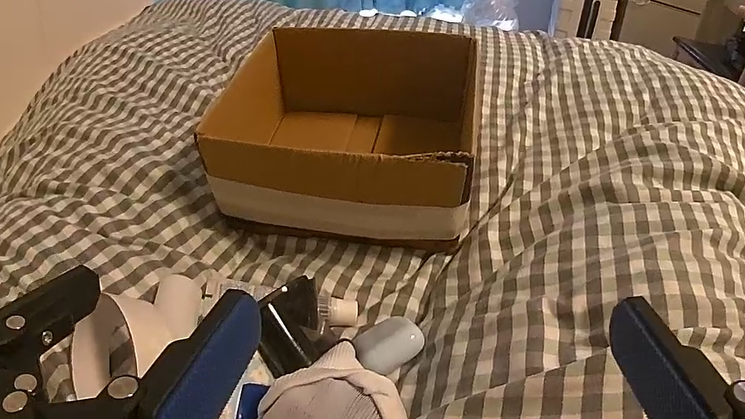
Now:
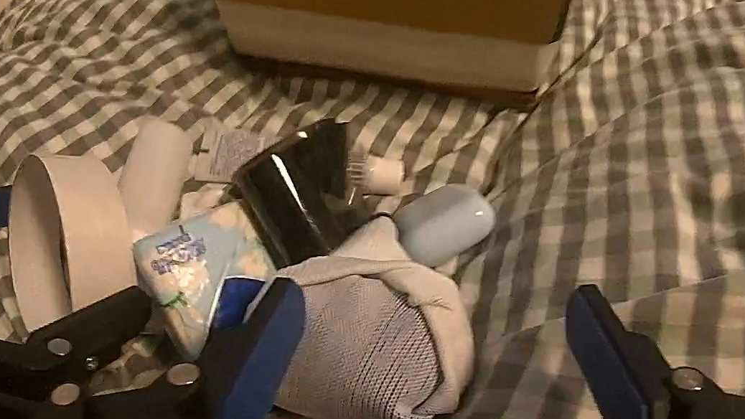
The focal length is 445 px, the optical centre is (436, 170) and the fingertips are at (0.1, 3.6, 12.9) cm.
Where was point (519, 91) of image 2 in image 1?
[443, 240]
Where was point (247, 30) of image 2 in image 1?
[231, 199]
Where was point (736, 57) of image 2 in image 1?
[613, 192]
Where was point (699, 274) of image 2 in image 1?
[558, 365]
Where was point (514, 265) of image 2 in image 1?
[436, 369]
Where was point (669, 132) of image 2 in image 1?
[549, 266]
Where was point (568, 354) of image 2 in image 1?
[464, 418]
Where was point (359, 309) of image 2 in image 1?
[333, 398]
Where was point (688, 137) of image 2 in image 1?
[562, 268]
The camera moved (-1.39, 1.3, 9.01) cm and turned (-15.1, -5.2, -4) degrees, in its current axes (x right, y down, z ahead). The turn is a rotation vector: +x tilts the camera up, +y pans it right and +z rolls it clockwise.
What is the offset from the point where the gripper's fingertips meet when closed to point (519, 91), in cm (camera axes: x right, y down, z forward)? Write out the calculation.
Match in image 1: (443, 240)
Lens distortion: small
With the camera's turn undone = (443, 240) rotated by (15.1, 5.2, 4) degrees = (483, 124)
Disparity in x = 483 - 519 = -36 px
Pixels from centre = 483 - 436 = 47 px
Depth = (focal length * move right - pixels from centre * move ahead) / disparity = (445 * (-1.39) - 47 * 9.01) / (-36) = (-618.55 - 423.47) / (-36) = -1042.02 / (-36) = 28.9 cm
Right of the camera ~ 5.5 cm
Down from the camera ~ -5.3 cm
From the fingertips = (right, down, depth) - fingertips = (5.5, -5.3, 28.9) - (0.1, 3.6, 12.9) = (5.4, -8.9, 16.0) cm
Would closing now pinch that exact spot? no
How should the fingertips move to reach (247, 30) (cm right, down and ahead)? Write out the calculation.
Match in image 1: (231, 199)
Lens distortion: too large to triangulate
Depth ~ 26.2 cm
Right of the camera ~ -12.4 cm
Down from the camera ~ -9.2 cm
From the fingertips = (right, down, depth) - fingertips = (-12.4, -9.2, 26.2) - (0.1, 3.6, 12.9) = (-12.5, -12.8, 13.3) cm
Would closing now pinch that exact spot? no
